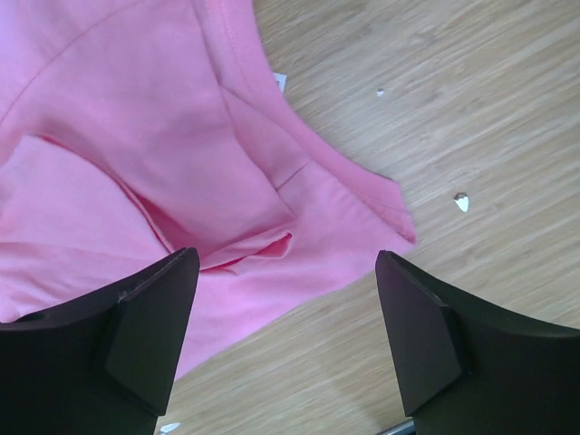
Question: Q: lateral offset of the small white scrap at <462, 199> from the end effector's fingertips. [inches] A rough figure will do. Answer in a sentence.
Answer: Measured left/right from the fingertips, the small white scrap at <462, 199> sits 5 in right.

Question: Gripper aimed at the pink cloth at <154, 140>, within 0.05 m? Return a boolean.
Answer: False

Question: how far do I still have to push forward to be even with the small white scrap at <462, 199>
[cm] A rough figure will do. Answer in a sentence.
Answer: To be level with the small white scrap at <462, 199>, the gripper must still advance 8 cm.

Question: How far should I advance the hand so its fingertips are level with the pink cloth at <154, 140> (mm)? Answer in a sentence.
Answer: Moving straight along its axis, the tool tip reaches the level of the pink cloth at <154, 140> after 88 mm.

